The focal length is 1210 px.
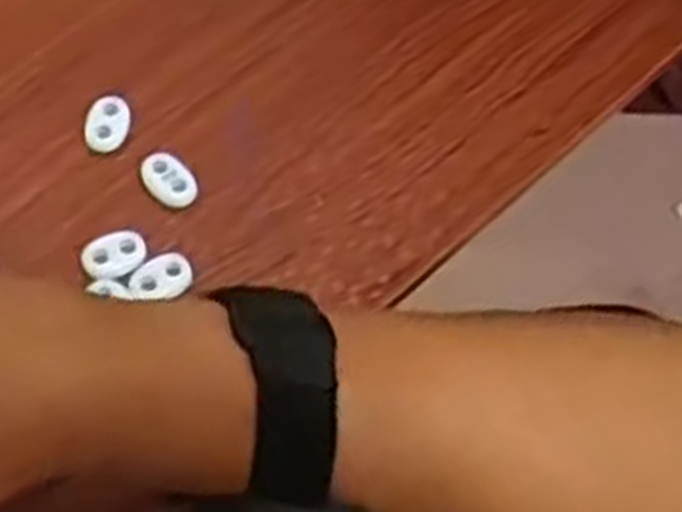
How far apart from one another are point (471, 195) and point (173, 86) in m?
0.116

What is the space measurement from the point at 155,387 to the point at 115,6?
22.6 cm

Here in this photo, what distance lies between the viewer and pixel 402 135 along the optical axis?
17.74 inches

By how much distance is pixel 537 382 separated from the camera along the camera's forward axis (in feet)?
1.030

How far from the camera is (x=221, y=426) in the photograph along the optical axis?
284 millimetres

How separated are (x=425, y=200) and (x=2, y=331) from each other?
8.32 inches

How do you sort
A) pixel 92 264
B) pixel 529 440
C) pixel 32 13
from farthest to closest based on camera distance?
pixel 32 13 > pixel 92 264 > pixel 529 440

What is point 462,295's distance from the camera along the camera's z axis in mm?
1088

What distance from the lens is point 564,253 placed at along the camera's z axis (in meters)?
1.075

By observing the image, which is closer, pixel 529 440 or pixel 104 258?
pixel 529 440

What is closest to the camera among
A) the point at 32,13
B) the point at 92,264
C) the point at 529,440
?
the point at 529,440

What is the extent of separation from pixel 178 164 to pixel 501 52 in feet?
0.453

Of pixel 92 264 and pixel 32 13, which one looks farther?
pixel 32 13

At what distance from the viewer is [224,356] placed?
287 mm

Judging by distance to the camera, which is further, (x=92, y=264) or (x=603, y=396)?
(x=92, y=264)

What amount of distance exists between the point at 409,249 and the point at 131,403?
0.179 m

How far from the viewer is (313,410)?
294 millimetres

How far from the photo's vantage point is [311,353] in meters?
0.299

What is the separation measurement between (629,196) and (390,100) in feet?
2.207

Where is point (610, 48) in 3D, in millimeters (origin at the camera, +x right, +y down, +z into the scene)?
(103, -81, 481)

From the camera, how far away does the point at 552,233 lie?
1077 millimetres

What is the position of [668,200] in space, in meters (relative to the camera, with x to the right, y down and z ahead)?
(0.281, -0.050, 1.098)

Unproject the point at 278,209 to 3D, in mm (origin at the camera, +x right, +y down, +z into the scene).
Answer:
(-23, -17, 432)
